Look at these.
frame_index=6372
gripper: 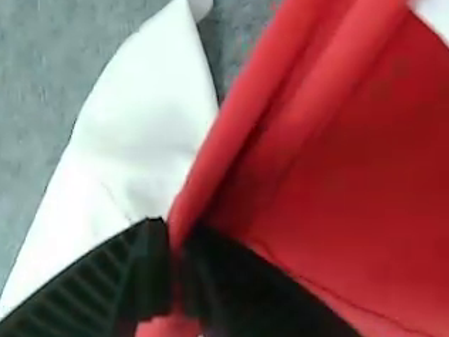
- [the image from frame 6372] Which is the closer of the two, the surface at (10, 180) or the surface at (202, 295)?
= surface at (202, 295)
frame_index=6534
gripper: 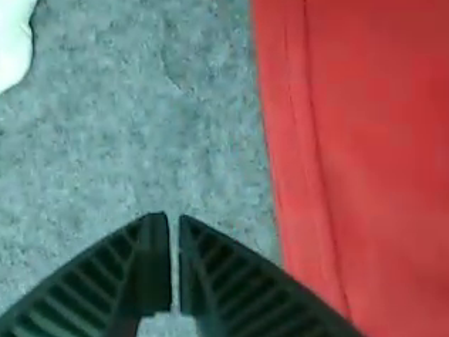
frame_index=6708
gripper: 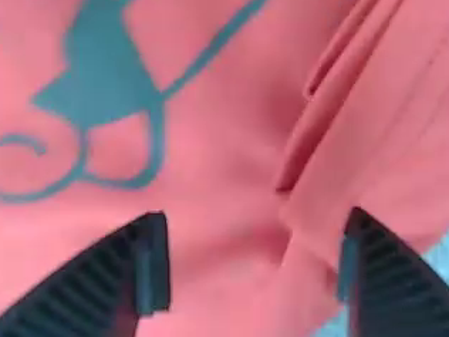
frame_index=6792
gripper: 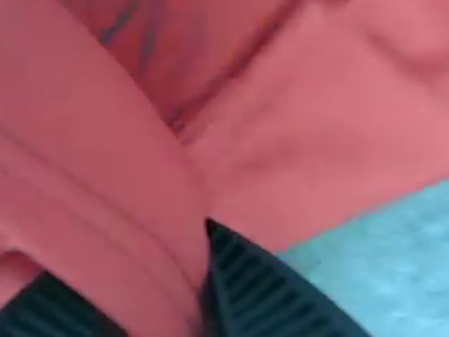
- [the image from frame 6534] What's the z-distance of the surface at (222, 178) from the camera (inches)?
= 8.9
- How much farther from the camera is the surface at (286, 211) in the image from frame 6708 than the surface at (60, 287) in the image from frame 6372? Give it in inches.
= 1.8
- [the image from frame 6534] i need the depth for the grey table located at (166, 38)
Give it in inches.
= 8.5
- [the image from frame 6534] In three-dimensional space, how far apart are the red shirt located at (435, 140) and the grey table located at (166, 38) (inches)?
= 3.8
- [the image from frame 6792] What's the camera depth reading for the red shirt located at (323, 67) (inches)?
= 8.2
